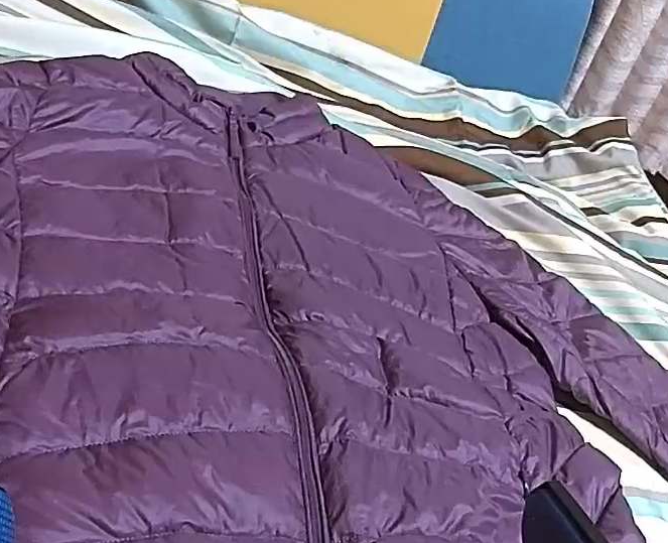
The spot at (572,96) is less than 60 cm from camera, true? No
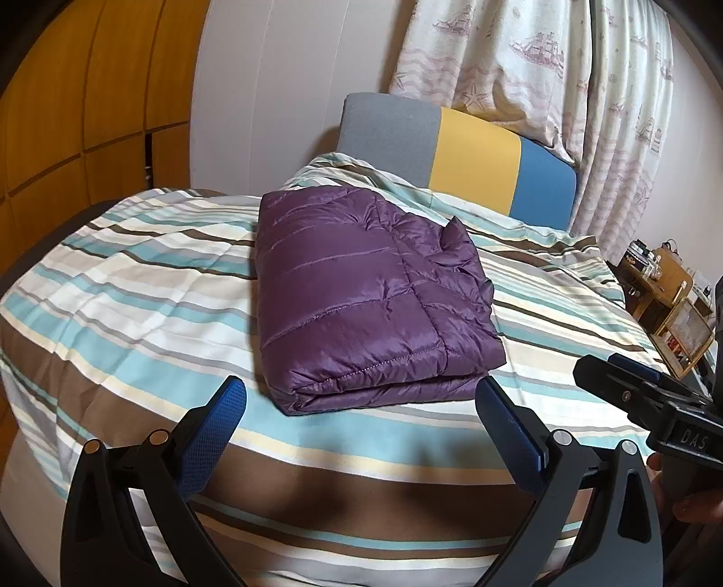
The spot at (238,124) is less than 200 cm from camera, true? Yes
